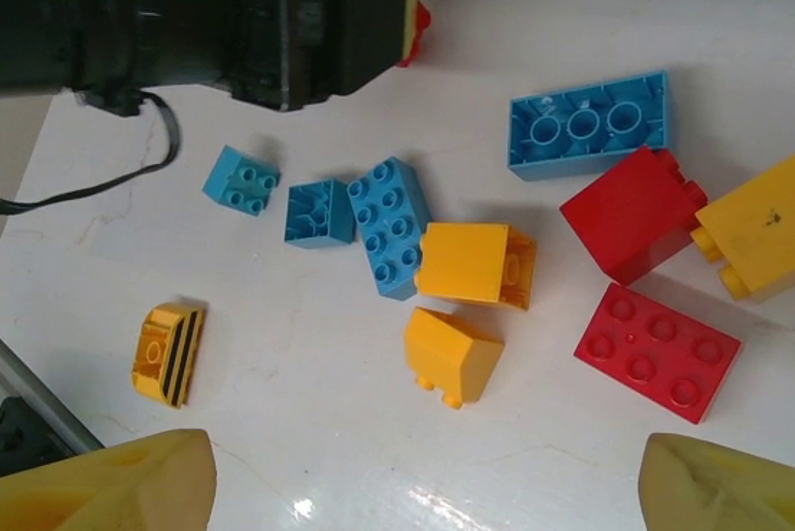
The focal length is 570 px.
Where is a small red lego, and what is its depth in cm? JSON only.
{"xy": [673, 359], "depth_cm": 19.4}
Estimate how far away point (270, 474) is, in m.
0.305
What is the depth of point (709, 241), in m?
0.188
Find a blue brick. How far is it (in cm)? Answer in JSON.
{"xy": [388, 203], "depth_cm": 27.5}
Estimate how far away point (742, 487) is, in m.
0.072
